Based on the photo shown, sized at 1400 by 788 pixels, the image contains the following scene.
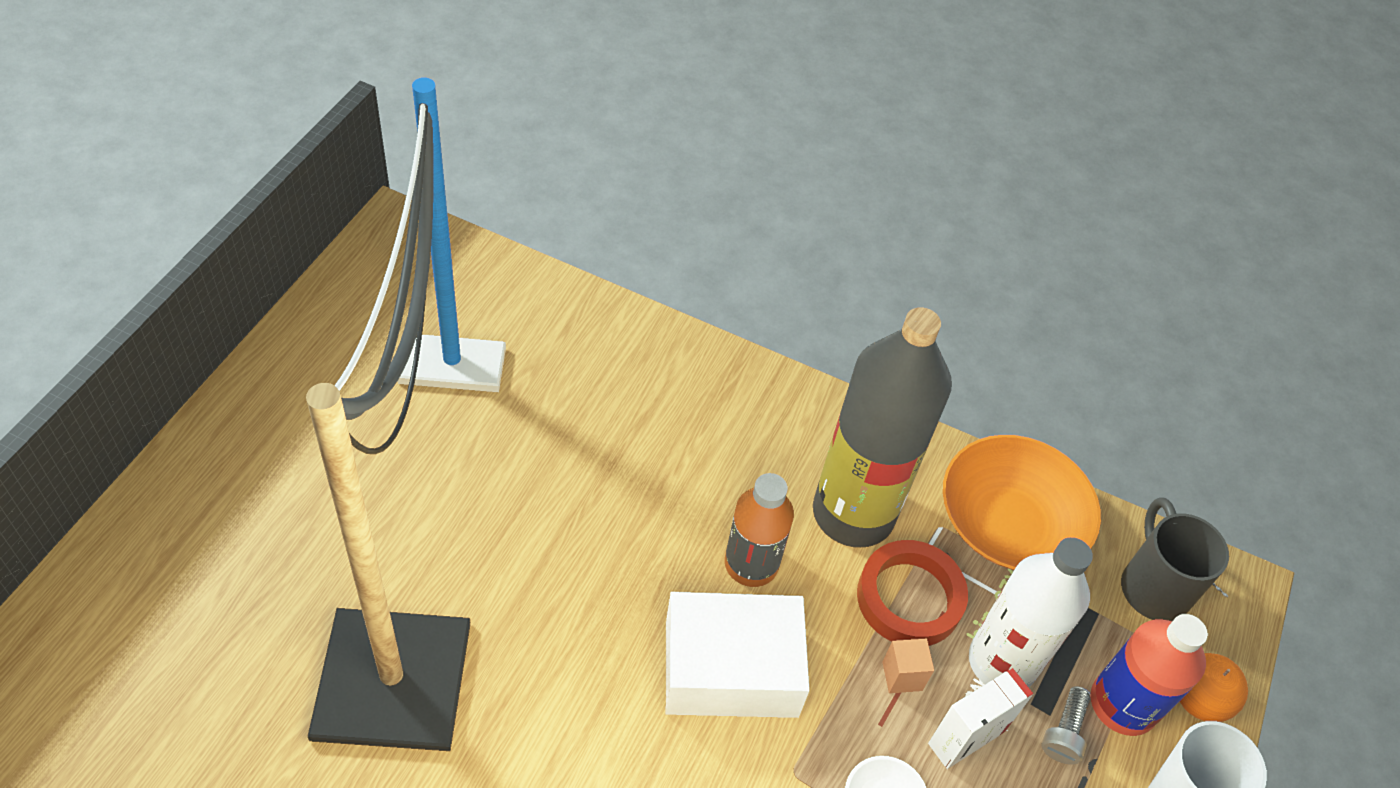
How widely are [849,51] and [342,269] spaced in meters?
1.854

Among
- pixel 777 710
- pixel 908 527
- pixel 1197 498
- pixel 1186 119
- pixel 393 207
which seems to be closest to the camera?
pixel 777 710

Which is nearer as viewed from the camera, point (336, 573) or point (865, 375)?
point (865, 375)

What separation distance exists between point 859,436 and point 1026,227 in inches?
67.01

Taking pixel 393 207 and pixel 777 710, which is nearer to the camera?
pixel 777 710

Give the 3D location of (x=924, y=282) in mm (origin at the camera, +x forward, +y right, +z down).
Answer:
(2626, 454, -226)

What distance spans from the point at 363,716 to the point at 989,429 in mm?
1538

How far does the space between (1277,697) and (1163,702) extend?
1.156 m

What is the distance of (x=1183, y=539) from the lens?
51.19 inches

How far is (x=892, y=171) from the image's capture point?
2.807m

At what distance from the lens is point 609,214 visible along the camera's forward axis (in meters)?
2.656

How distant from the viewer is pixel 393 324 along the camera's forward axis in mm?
1052

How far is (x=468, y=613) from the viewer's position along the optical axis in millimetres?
1237

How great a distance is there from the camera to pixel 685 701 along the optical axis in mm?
1171

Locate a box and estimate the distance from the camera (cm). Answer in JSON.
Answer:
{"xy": [736, 655], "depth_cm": 116.8}

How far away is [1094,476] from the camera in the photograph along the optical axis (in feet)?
7.814

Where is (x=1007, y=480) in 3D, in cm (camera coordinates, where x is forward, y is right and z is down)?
(137.4, 32.6, 9.2)

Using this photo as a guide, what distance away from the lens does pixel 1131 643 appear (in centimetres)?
115.8
